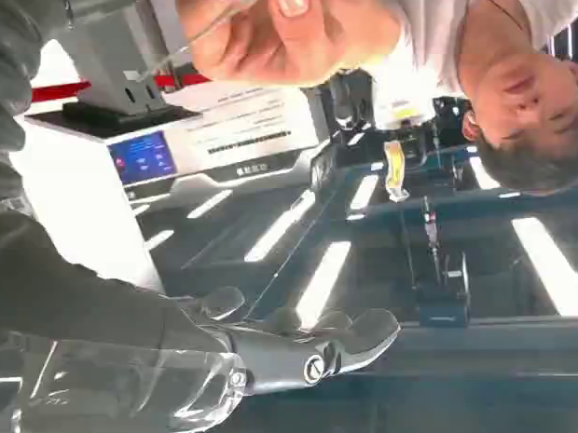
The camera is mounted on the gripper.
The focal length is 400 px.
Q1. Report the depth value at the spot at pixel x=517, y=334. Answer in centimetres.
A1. 202.9cm.

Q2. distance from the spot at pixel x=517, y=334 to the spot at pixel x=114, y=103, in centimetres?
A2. Close to 210.8cm.

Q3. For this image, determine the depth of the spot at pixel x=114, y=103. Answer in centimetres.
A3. Maybe 126.1cm.

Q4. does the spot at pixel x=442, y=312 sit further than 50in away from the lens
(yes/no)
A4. yes

